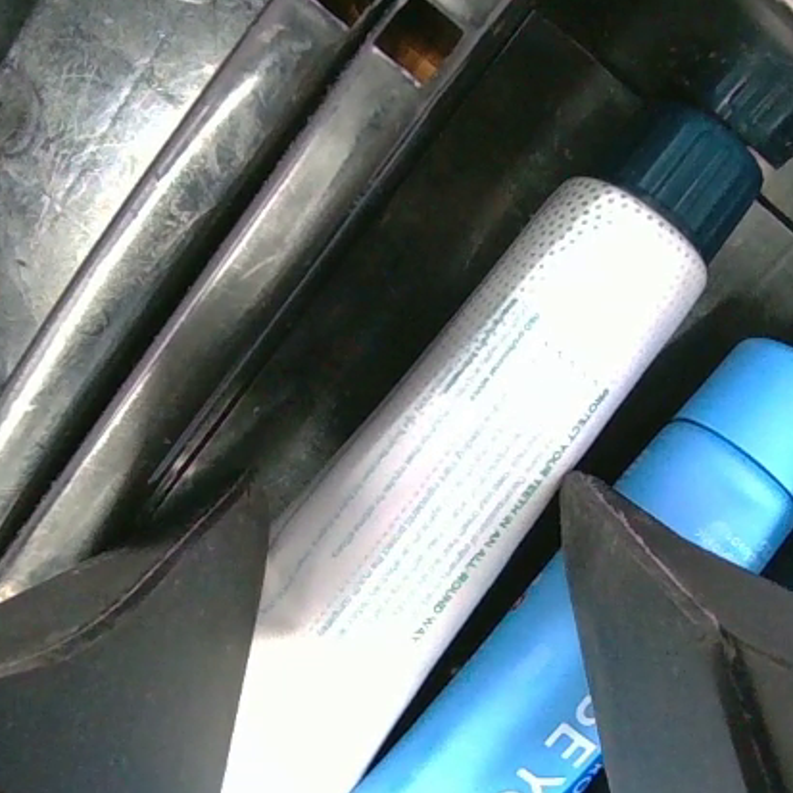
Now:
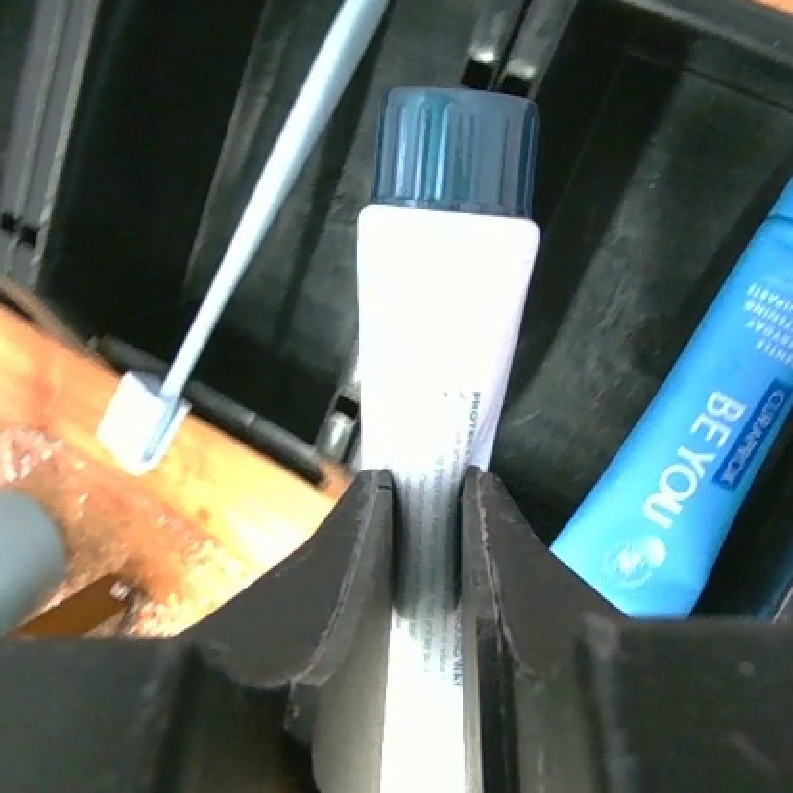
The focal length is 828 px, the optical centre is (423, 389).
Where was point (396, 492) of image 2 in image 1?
moved
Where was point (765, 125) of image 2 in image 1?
hidden
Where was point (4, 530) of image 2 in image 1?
out of view
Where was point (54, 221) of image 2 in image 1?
out of view
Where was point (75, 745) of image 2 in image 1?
on the gripper
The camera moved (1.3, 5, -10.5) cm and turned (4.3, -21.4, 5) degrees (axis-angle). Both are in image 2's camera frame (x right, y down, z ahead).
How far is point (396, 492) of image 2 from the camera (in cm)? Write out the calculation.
Match in image 1: it moved, so can't triangulate
Depth by eye ≈ 13.3 cm
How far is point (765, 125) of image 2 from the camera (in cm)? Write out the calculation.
Match in image 1: hidden, so can't triangulate
Depth by eye ≈ 23.9 cm
